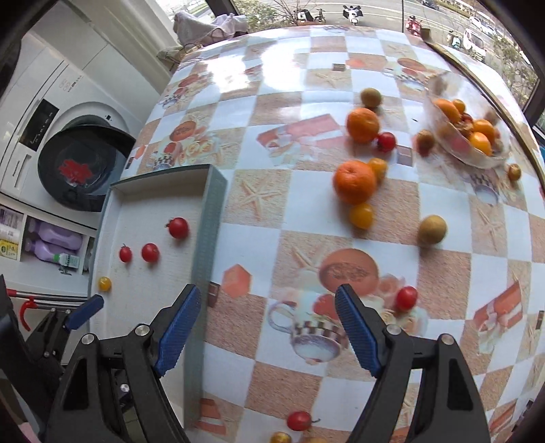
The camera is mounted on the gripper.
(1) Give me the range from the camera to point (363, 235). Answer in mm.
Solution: Close to 168 millimeters.
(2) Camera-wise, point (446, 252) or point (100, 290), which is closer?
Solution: Point (446, 252) sits closer.
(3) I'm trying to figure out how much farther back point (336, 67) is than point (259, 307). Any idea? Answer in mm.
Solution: The gap is 44 millimeters.
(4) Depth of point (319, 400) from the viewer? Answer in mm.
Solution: 141 millimeters or so.
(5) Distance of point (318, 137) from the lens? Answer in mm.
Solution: It's roughly 205 millimeters from the lens.
